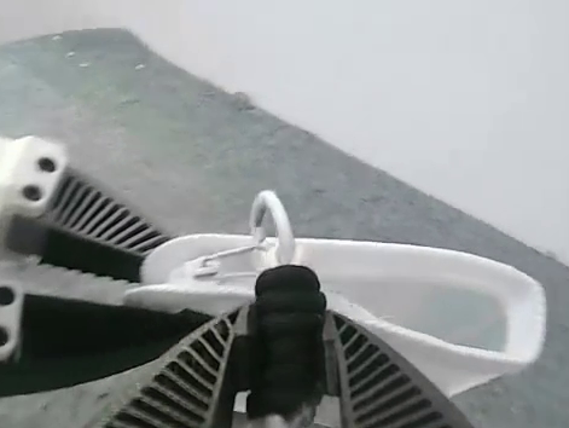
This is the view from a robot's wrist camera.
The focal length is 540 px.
(1) Please identify which of point (x=529, y=306) and point (x=79, y=22) is nearest the camera.
Solution: point (x=529, y=306)
(2) Please identify which of point (x=67, y=392) and point (x=499, y=188) is nearest the camera.
Solution: point (x=67, y=392)
(3) Please identify which of point (x=214, y=167) and point (x=131, y=73) is nearest the camera.
Solution: point (x=214, y=167)
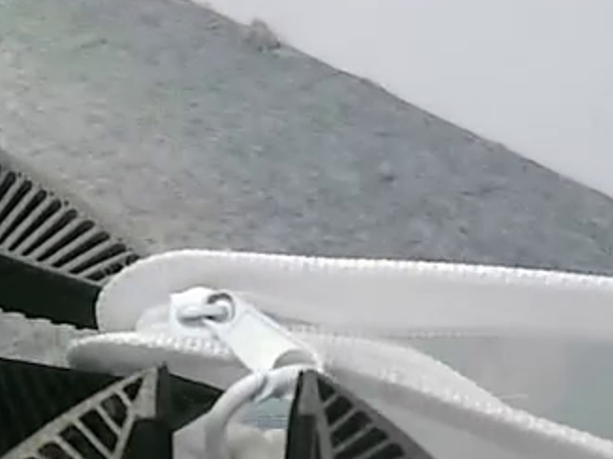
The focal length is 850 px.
(4) Please identify which of point (x=175, y=305) and point (x=94, y=63) is nearest the camera.
Solution: point (x=175, y=305)
(5) Please identify which of point (x=168, y=74) and point (x=378, y=458) is nearest the camera.
Solution: point (x=378, y=458)
(6) Please identify which of point (x=164, y=284) and point (x=281, y=78) is nearest the camera.
Solution: point (x=164, y=284)
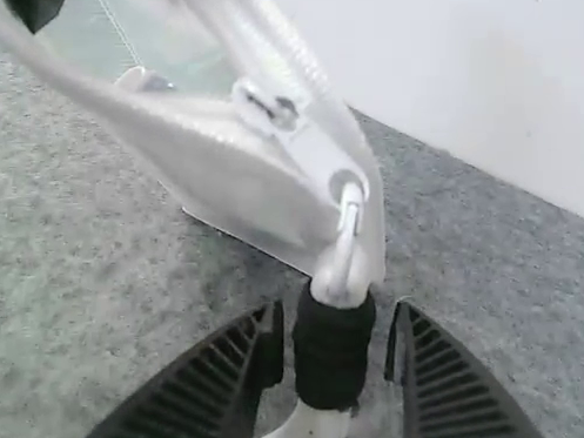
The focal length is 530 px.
(7) Please identify which of point (x=216, y=355) and point (x=200, y=295) is nearest the camera.
Solution: point (x=216, y=355)
(8) Please identify which of point (x=578, y=422) and point (x=463, y=436) is nearest the camera.
Solution: point (x=463, y=436)
(9) Please identify which of point (x=202, y=290) and point (x=284, y=411) is nearest the camera.
Solution: point (x=284, y=411)
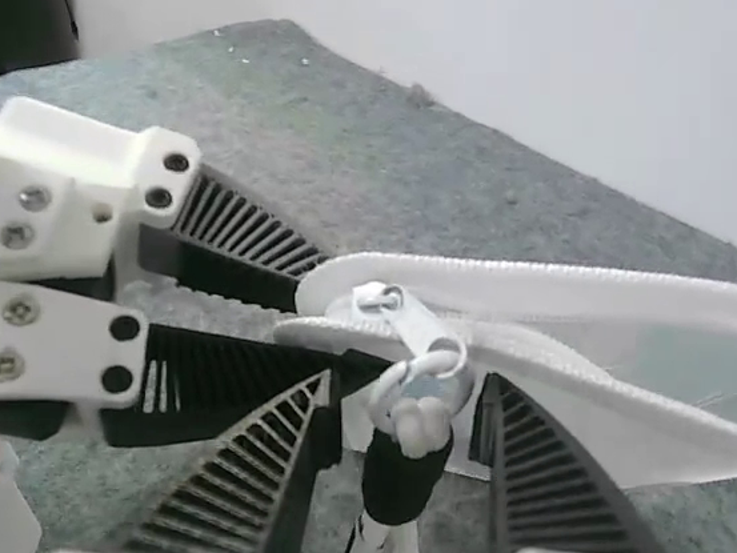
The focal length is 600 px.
(10) Please identify which of point (x=32, y=403) and point (x=308, y=545) is nearest the camera.
Solution: point (x=32, y=403)
(11) Please identify which of point (x=9, y=20) and point (x=101, y=237) is nearest the camera.
Solution: point (x=101, y=237)
(12) Please identify which of point (x=553, y=544) and point (x=236, y=377) is nearest the camera.
Solution: point (x=553, y=544)
